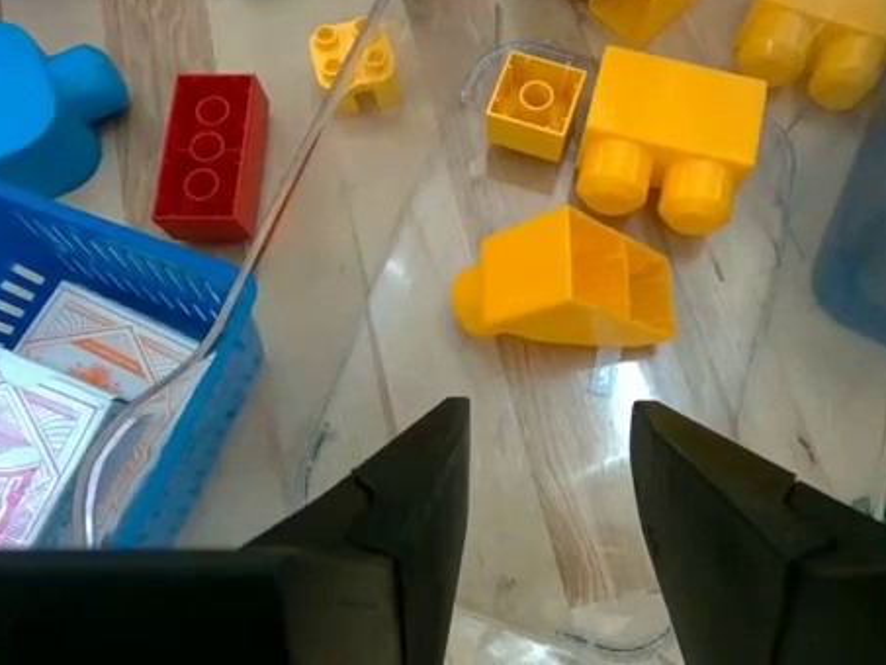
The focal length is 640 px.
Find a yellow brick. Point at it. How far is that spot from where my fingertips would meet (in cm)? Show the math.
Where the fingertips would meet: pixel (555, 427), depth ≈ 10.9 cm
Yellow brick: pixel (529, 116), depth ≈ 24.9 cm
Forward = object depth − fingertip depth = 24.9 − 10.9 = 14.0 cm
Right of the fingertips ≈ 0.3 cm
Down from the fingertips ≈ -9.8 cm
Total distance = √(forward² + right² + down²) = √(14.0² + 0.3² + (-9.8)²) = 17.1 cm
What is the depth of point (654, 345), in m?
0.246
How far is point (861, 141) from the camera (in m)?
0.273
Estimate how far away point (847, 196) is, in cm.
26.4
